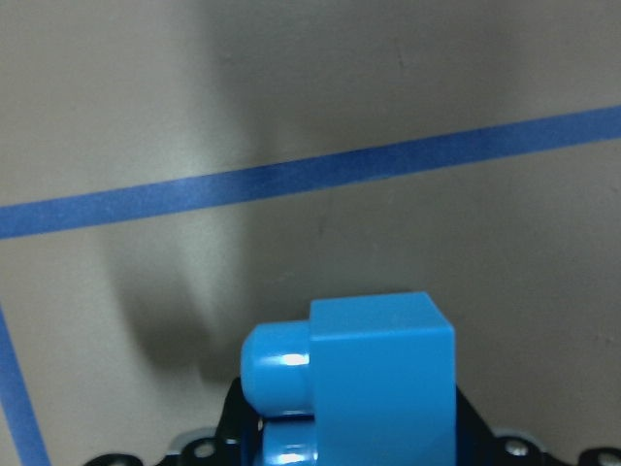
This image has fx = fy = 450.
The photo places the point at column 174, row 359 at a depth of 15 centimetres.
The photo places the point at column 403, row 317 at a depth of 12 centimetres.
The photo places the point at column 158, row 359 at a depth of 15 centimetres.
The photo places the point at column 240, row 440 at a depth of 11 centimetres.
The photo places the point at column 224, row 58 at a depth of 13 centimetres.
